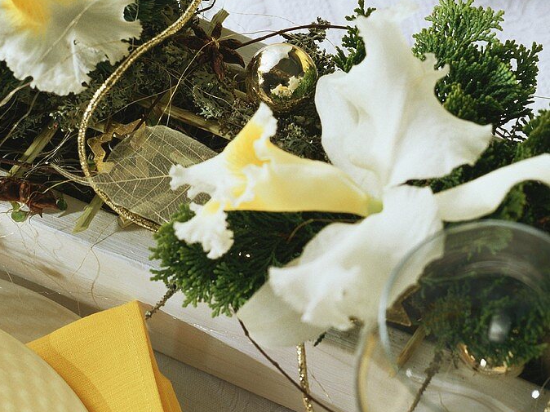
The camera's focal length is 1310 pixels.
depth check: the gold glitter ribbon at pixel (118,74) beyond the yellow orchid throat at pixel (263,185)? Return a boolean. True
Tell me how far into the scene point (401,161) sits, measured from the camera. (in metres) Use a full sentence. The camera is separated from point (401,161) by 0.51 metres.
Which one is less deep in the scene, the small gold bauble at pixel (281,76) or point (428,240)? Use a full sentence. In the depth comparison of the small gold bauble at pixel (281,76) and point (428,240), the closer one is point (428,240).
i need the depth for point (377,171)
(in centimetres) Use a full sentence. The z-distance from the camera to point (377,171) is 51 centimetres.
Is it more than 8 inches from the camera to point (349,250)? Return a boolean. True
